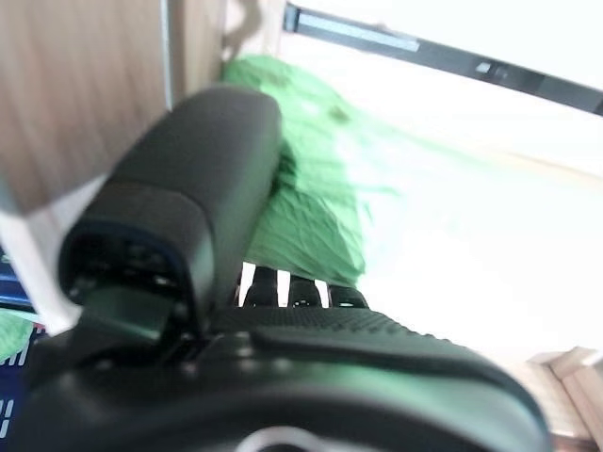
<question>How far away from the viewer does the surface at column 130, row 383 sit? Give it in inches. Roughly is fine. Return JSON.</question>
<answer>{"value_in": 2}</answer>
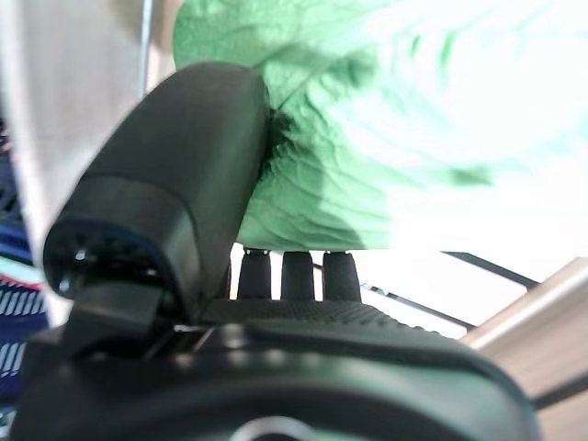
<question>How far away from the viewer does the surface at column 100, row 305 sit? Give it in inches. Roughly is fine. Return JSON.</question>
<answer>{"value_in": 2}</answer>
